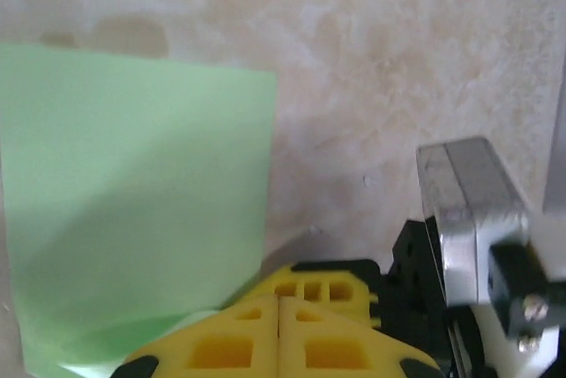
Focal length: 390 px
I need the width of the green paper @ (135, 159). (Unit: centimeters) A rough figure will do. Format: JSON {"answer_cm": 10}
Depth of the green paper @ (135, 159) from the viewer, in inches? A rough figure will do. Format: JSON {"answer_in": 5}
